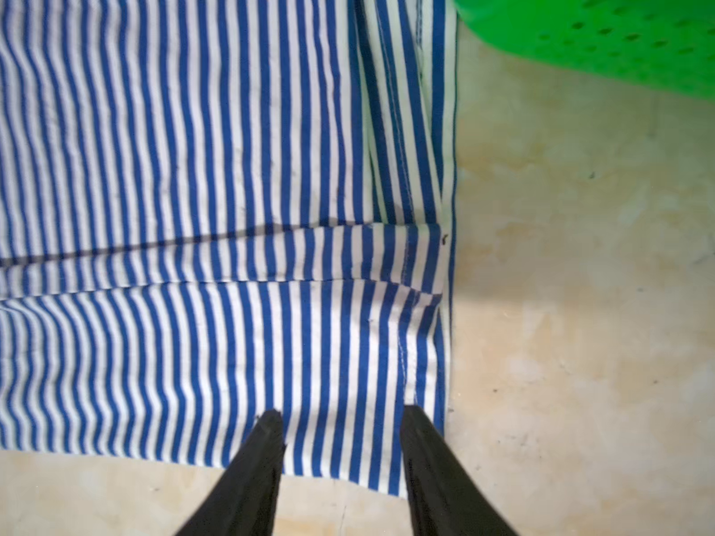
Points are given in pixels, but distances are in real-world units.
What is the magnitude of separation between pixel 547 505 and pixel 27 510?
0.298m

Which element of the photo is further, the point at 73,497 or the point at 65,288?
the point at 73,497

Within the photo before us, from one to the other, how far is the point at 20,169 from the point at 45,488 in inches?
6.86

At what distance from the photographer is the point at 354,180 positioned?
0.136 meters

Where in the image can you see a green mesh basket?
(626,37)

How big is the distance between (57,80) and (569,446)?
0.296 metres

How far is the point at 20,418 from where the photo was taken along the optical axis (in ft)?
0.533

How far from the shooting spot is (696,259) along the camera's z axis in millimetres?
137

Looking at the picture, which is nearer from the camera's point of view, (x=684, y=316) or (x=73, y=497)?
(x=684, y=316)

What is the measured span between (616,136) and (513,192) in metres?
0.044

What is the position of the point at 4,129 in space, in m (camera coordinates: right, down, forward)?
(-0.176, -0.064, 0.138)

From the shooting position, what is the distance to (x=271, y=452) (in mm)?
82

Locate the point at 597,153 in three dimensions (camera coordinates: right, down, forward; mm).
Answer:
(100, -45, 131)

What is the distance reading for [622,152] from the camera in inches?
5.16

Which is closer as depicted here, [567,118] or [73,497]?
[567,118]

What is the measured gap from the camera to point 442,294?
14.3cm

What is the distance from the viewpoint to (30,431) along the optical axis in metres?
0.164

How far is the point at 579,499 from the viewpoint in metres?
0.158
